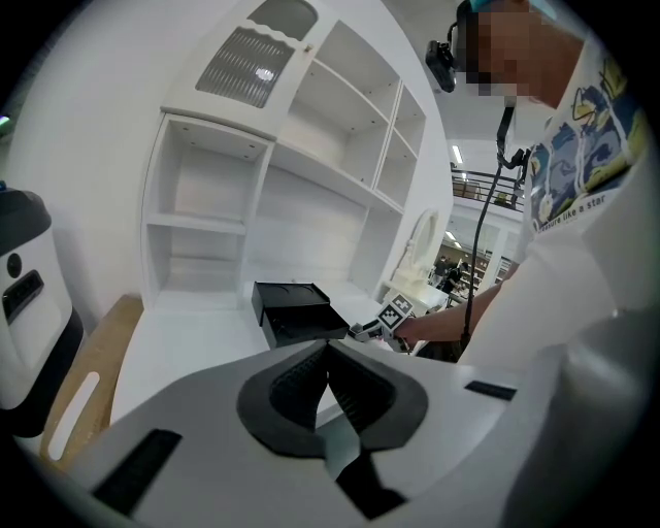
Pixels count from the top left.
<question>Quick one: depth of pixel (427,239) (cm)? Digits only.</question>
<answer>159.0</answer>
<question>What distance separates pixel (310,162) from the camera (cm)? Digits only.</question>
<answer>41.8</answer>
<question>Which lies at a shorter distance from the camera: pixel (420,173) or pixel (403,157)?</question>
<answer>pixel (403,157)</answer>
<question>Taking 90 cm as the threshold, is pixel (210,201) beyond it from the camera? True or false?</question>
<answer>false</answer>
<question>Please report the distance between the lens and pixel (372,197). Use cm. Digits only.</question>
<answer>60.8</answer>
